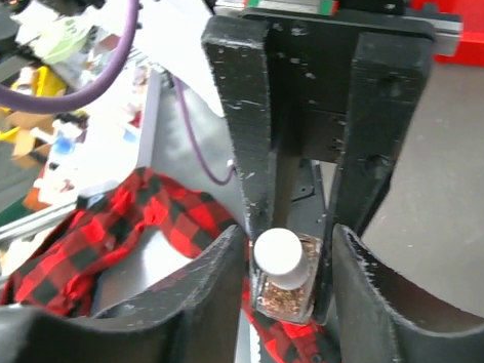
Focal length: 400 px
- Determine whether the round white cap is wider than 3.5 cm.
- No
